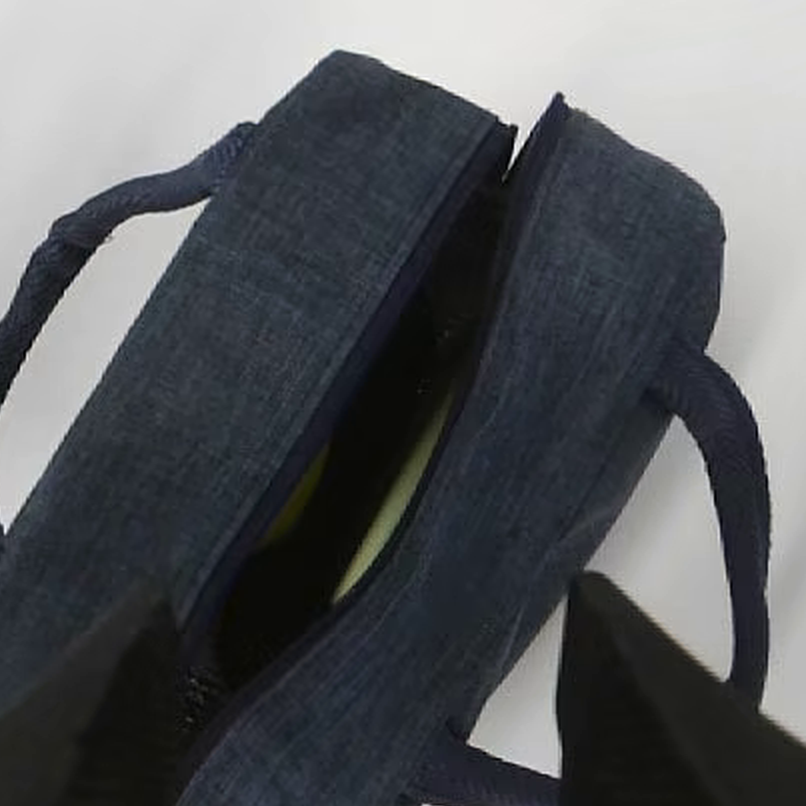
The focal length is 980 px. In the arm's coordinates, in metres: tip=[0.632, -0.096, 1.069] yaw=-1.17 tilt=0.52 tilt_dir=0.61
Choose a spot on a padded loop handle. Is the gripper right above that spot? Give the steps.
Padded loop handle: at (81, 233)
Where the gripper would land: (409, 582)
Gap right in the picture ≈ -0.105 m
Gap up in the picture ≈ 0.105 m
Picture right, in the arm's axes = (cos(yaw), sin(yaw)) = (cos(-1.17), sin(-1.17)) = (0.390, -0.921)
Picture up, in the arm's axes = (-sin(yaw), cos(yaw)) = (0.921, 0.390)
Move = gap right × picture right + gap up × picture up = -0.105 × (0.390, -0.921) + 0.105 × (0.921, 0.390) = (0.056, 0.138) m
New position = tip + move = (0.632, -0.096) + (0.056, 0.138) = (0.688, 0.042) m
Length of the move = √(0.056² + 0.138²) = 0.149 m
Lined up (within 0.02 m)? 0.149 ≥ 0.02, so no
